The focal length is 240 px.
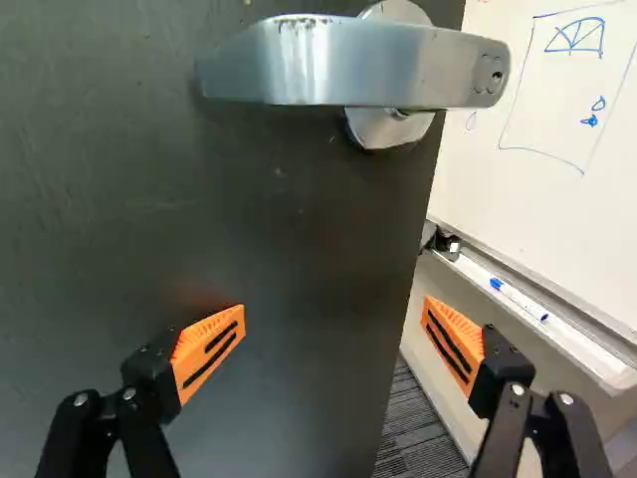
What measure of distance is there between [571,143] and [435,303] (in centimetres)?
44.8

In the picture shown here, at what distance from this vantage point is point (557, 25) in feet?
1.22

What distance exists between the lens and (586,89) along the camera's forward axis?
0.35 metres

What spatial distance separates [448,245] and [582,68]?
41.3 centimetres

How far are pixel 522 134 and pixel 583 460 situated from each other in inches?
22.31

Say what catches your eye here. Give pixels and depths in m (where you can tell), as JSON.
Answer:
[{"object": "metal lever handle", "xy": [348, 62]}, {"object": "whiteboard", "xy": [558, 111], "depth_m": 0.392}, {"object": "marker", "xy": [520, 300], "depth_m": 0.465}]

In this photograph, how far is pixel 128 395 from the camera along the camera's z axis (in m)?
0.10

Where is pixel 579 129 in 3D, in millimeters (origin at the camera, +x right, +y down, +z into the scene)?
(407, -192, 369)

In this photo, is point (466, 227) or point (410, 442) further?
point (410, 442)

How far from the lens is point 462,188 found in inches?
24.26

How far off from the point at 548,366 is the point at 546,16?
692mm

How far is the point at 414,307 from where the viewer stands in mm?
1053

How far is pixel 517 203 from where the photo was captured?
48.6cm

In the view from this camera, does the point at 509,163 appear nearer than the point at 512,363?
No

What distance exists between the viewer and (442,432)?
2.797 ft

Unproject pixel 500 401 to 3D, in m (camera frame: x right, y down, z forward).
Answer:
(0.072, 0.064, 0.097)

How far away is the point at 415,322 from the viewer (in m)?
1.06
